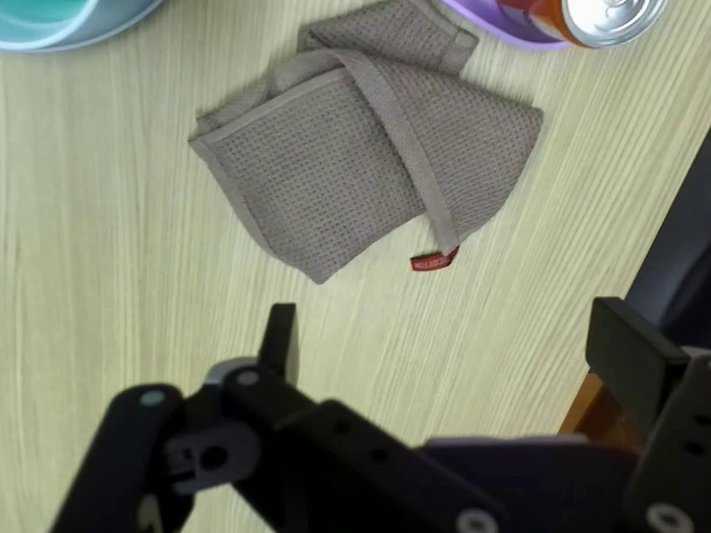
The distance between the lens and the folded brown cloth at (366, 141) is 372 millimetres.
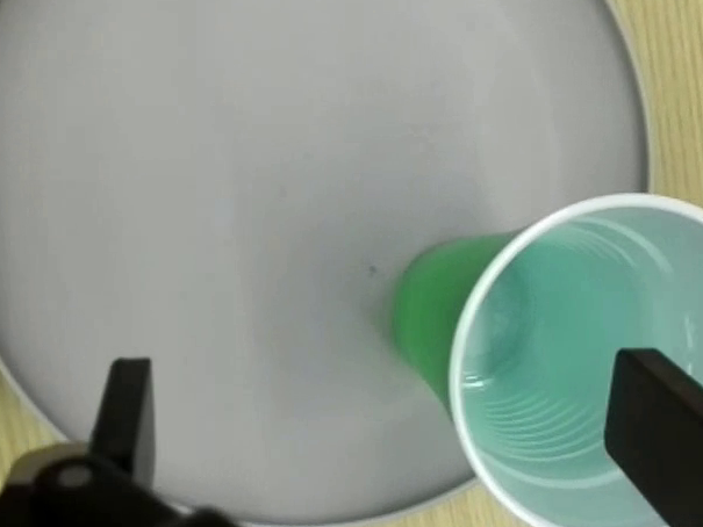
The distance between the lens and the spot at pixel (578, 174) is 354 millimetres.
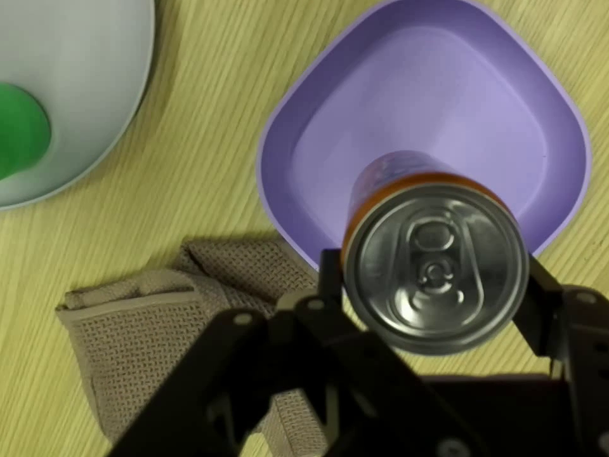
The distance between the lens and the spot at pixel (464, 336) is 143 millimetres.
